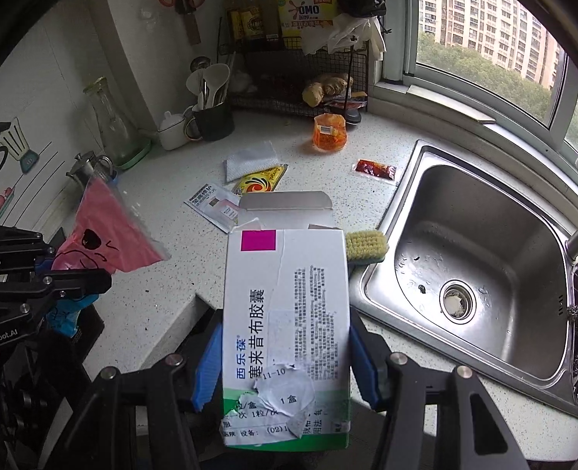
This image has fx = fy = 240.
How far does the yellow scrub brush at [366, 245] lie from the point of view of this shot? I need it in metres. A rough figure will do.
0.25
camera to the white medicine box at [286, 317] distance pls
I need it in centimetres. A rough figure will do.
10
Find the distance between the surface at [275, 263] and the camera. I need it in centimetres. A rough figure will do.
11
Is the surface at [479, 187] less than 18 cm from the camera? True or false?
false
